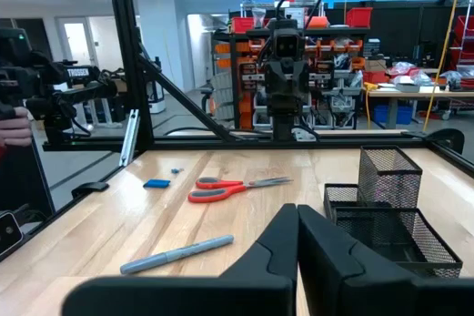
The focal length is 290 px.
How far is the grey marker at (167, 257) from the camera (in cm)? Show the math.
True size ~ 13.6 cm
Edges: (120, 271), (232, 238)
Size in pixels = sqrt((232 - 120)**2 + (271 - 238)**2) = 117 px
Depth = focal length * true size / size in pixels = 290 * 13.6 / 117 = 33.7 cm
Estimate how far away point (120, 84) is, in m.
0.987
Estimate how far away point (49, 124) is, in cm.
74.5
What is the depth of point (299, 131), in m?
0.775
